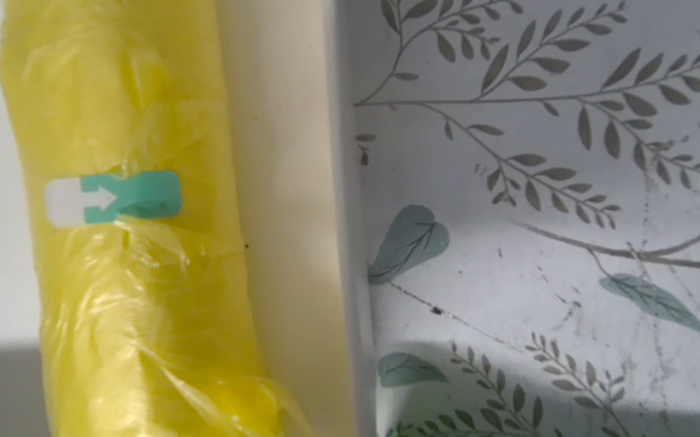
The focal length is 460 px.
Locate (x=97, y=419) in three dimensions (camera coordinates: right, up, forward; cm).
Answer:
(-5.8, -4.4, 11.2)

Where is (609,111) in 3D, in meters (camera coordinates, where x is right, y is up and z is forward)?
(0.082, 0.031, 0.141)

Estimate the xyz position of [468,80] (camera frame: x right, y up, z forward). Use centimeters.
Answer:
(3.8, 4.1, 14.5)

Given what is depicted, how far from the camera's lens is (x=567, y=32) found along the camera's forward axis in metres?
0.141

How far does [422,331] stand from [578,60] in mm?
94

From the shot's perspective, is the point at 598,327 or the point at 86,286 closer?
the point at 86,286

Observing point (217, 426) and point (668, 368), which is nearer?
point (217, 426)

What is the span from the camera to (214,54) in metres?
0.123

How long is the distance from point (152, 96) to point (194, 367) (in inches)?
2.33

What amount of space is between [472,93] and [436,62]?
0.048 ft

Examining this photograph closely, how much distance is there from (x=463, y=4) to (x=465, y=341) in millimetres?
100

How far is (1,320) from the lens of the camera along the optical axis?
15.2 cm

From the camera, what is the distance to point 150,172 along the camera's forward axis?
0.109 meters

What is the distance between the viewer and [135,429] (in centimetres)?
10.9

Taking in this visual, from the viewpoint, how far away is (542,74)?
14.2 centimetres

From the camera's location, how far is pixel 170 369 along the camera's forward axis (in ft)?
0.357

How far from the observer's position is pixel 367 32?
0.483 ft

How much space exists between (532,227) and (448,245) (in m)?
0.027

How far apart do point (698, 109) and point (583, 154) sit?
0.037 meters

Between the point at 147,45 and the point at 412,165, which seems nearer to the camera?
the point at 147,45

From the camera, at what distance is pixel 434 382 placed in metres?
0.151
